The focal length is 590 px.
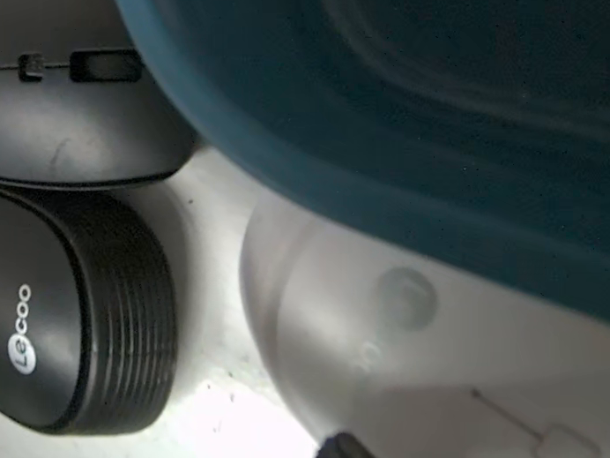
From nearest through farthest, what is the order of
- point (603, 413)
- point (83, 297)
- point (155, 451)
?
point (603, 413), point (83, 297), point (155, 451)

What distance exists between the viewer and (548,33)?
0.403ft

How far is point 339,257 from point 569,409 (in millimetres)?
35

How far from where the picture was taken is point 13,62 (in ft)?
0.43

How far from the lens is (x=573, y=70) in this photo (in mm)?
123

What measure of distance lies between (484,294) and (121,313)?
7.3cm

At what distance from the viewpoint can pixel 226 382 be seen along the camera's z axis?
6.23 inches

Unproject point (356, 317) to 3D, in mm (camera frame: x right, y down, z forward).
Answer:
(7, 13, 113)

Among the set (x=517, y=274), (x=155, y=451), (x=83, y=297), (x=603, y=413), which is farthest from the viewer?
(x=155, y=451)

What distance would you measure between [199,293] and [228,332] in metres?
0.01

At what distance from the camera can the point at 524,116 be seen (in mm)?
124

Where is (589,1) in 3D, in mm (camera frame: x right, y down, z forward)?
(46, -37, 121)

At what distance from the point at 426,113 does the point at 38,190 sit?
0.302ft

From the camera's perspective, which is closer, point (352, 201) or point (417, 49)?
point (352, 201)

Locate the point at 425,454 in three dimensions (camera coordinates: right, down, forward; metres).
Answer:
(0.017, 0.033, 0.115)

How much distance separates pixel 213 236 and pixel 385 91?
5.5cm

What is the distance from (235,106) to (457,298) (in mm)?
50

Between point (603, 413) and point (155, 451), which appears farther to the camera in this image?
point (155, 451)

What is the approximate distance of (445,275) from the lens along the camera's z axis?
0.11 m

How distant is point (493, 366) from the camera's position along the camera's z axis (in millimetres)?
109

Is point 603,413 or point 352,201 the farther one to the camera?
point 603,413

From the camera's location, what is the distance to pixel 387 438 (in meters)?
0.12

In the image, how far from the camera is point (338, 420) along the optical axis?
11.9 cm
